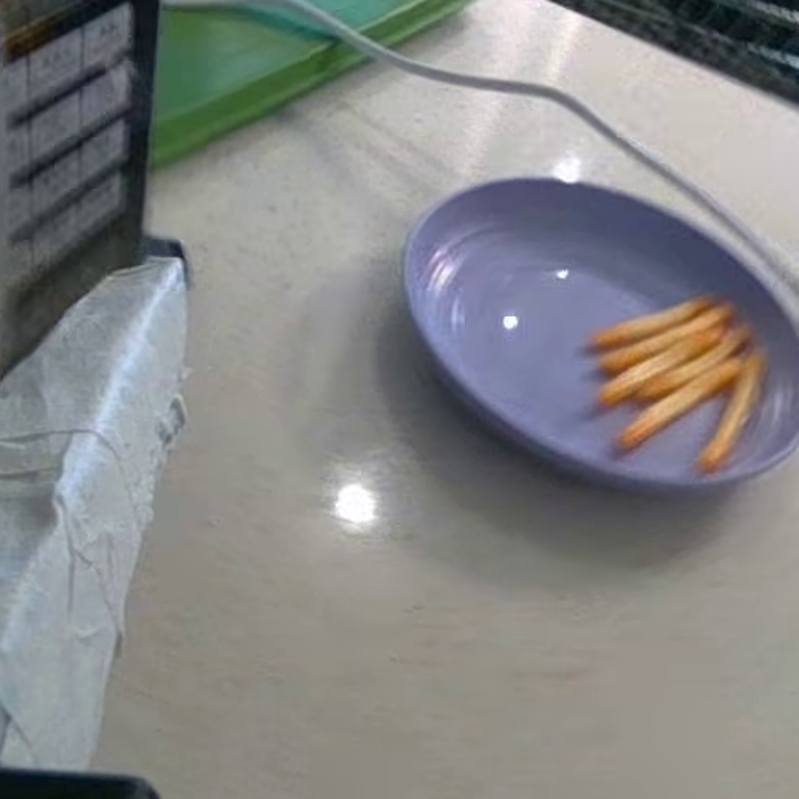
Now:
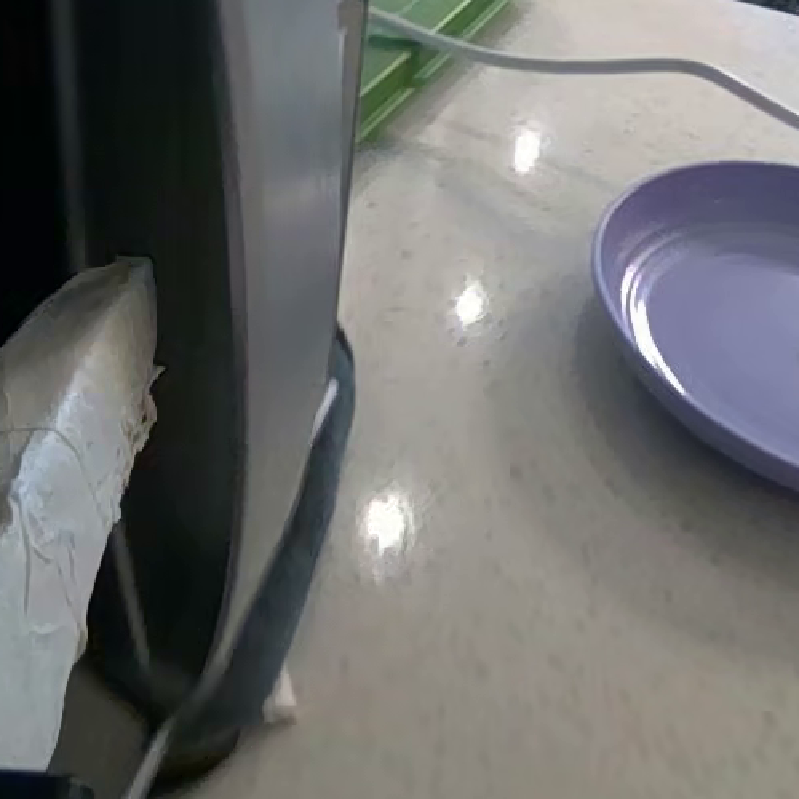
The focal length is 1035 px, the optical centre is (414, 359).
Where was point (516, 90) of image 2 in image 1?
[428, 92]
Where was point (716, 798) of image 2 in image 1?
[355, 653]
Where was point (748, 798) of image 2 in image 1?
[381, 659]
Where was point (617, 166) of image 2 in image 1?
[487, 171]
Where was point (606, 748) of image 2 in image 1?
[282, 602]
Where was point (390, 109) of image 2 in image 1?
[296, 89]
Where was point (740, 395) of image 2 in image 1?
[511, 370]
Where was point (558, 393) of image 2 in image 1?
[357, 341]
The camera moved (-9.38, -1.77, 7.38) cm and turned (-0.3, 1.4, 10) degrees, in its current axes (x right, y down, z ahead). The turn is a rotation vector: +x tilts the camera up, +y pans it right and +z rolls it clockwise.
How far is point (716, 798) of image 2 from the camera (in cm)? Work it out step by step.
Same point in image 1: (355, 653)
Lens distortion: small
With the camera's turn undone = (355, 653) rotated by (0.3, -1.4, -10) degrees = (381, 655)
Disparity in x = 381 - 716 = -335 px
Pixels from centre = 381 - 414 = -33 px
Depth = (focal length * move right - pixels from centre * move ahead) / disparity = (1035 * (-9.38) - (-33) * 7.38) / (-335) = (-9708.3 - (-243.54)) / (-335) = -9464.76 / (-335) = 28.3 cm
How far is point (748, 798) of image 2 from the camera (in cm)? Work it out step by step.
Same point in image 1: (381, 659)
Lens distortion: small
With the camera's turn undone = (381, 659) rotated by (0.3, -1.4, -10) degrees = (408, 657)
Disparity in x = 408 - 748 = -340 px
Pixels from centre = 408 - 414 = -6 px
Depth = (focal length * move right - pixels from centre * move ahead) / disparity = (1035 * (-9.38) - (-6) * 7.38) / (-340) = (-9708.3 - (-44.28)) / (-340) = -9664.02 / (-340) = 28.4 cm
